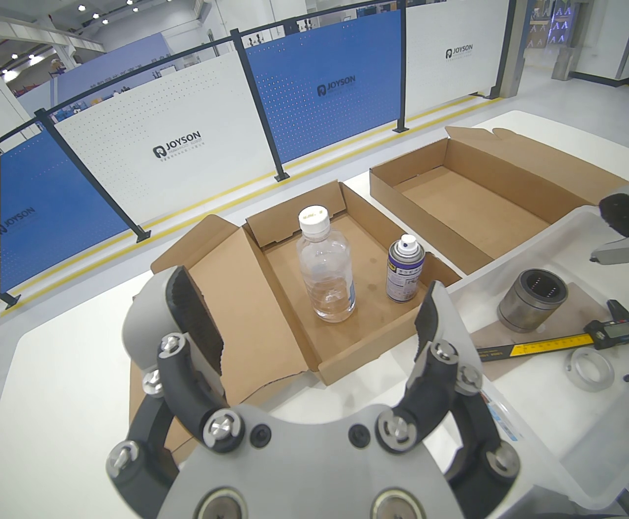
Side to side, the width of the bottle is about 5.8 centimetres.
The distance between the lens and the bottle is 25.8 centimetres.
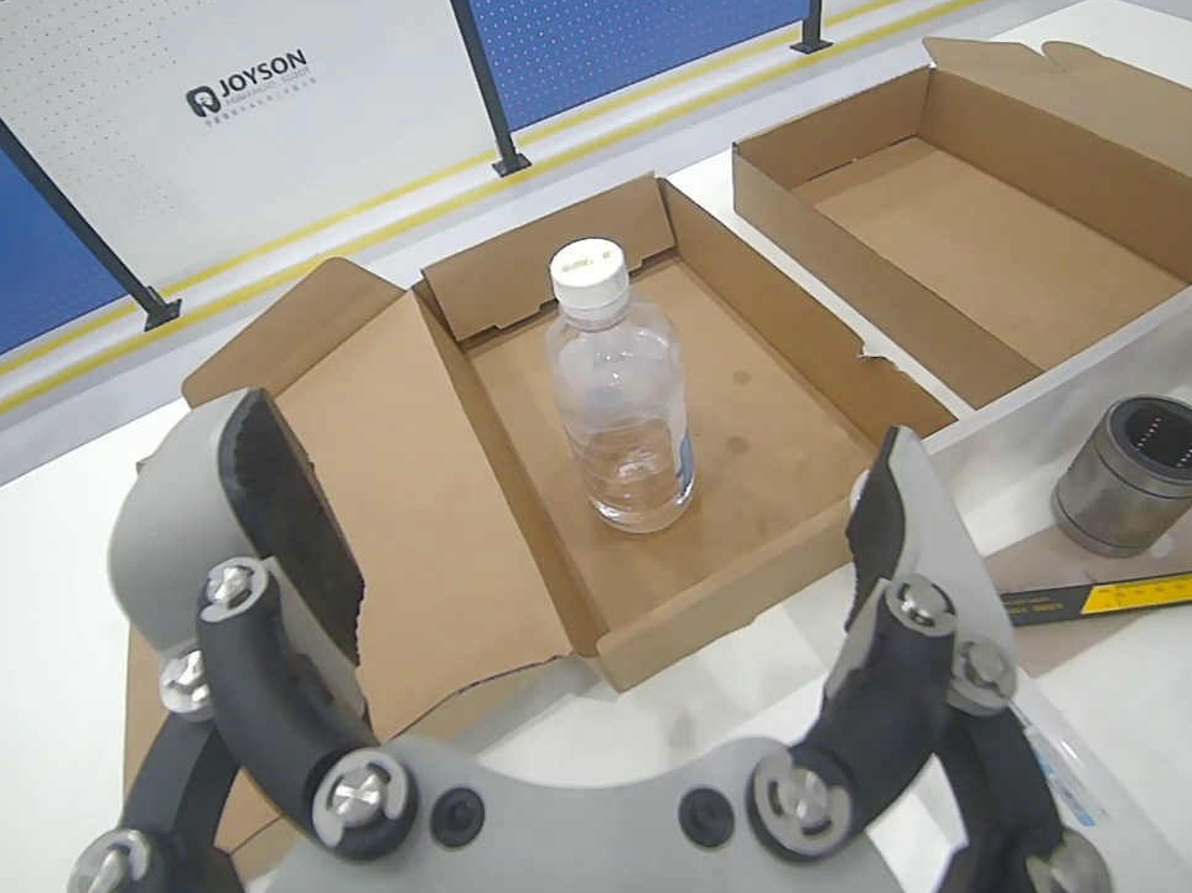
The distance between the lens and the box is 39.0 centimetres.
